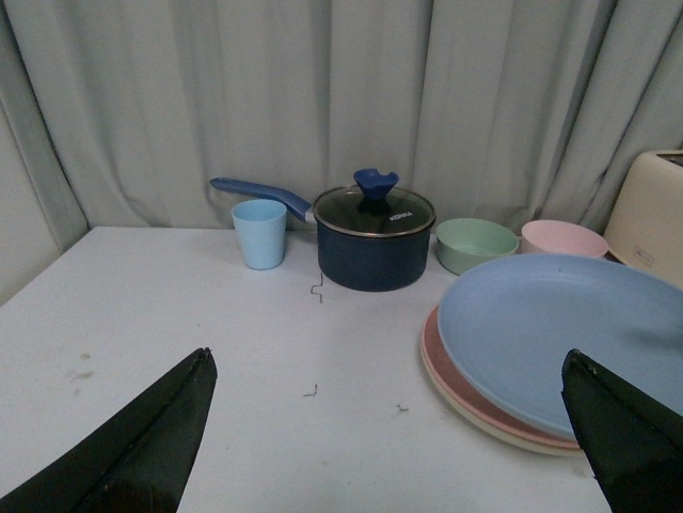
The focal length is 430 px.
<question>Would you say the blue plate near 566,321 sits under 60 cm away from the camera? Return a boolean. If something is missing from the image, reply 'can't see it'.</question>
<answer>True.</answer>
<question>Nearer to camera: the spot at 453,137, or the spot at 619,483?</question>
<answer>The spot at 619,483.</answer>
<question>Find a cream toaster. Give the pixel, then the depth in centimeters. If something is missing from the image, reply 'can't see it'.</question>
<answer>653,214, 58 cm</answer>
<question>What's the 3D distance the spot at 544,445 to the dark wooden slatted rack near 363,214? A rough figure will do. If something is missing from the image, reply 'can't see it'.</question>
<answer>can't see it</answer>
